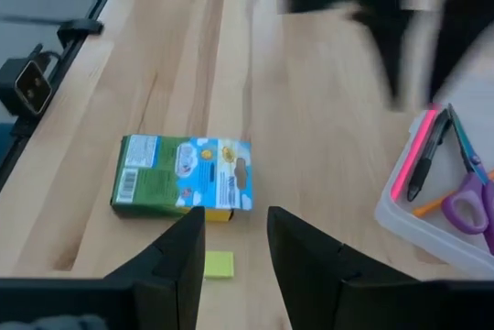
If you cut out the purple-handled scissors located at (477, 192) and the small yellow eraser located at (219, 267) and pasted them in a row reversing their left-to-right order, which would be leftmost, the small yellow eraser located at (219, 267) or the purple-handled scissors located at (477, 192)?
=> the purple-handled scissors
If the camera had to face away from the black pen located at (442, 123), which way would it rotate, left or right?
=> left
